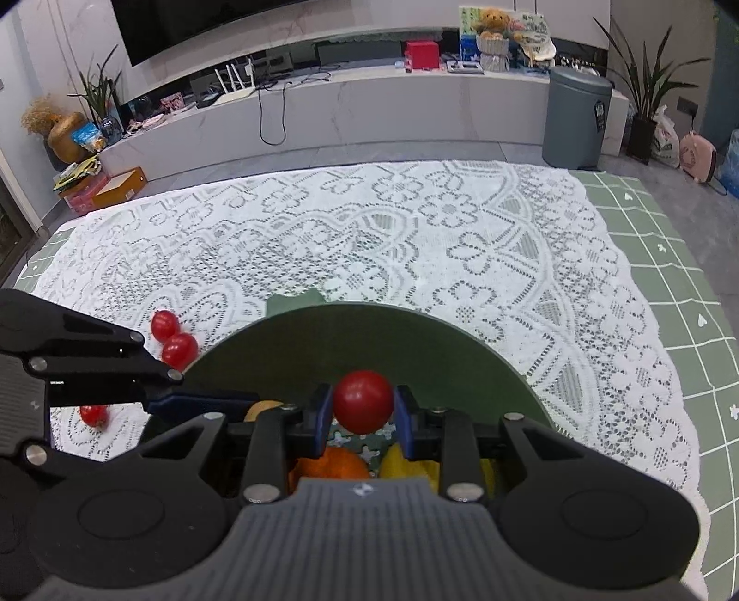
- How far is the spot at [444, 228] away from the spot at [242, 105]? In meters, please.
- 1.427 m
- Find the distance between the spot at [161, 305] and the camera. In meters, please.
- 0.321 m
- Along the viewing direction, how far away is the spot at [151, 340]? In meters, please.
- 0.289 m
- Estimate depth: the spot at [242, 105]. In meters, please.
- 1.293 m
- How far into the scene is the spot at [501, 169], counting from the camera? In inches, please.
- 15.4 in
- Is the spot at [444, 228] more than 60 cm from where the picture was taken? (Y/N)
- N
